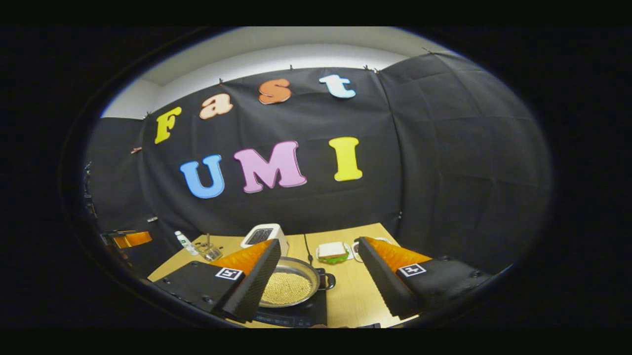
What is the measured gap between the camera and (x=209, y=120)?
0.644m

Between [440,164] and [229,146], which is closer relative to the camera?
[440,164]

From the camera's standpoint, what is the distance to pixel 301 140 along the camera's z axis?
733 millimetres

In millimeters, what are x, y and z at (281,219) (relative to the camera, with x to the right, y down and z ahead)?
(-207, 199, 853)

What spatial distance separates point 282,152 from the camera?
744 millimetres

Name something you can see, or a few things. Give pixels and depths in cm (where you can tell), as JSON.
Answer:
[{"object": "black induction cooktop", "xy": [308, 311]}, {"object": "sandwich plate", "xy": [332, 252], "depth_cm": 50.2}, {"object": "silver pot", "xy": [291, 286]}]

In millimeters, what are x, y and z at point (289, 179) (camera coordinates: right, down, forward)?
(-142, -59, 789)

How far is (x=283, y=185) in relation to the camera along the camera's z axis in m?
0.798

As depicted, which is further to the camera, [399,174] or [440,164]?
[399,174]

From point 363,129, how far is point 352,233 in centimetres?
63.0

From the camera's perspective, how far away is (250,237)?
54.7 centimetres

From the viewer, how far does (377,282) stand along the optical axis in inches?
3.19

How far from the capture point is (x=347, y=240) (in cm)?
64.9

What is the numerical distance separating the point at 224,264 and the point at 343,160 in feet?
2.503

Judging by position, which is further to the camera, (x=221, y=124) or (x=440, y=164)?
(x=221, y=124)

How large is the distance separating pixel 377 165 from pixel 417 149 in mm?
270

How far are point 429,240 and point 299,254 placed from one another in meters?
0.786

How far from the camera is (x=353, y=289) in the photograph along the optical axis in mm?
333
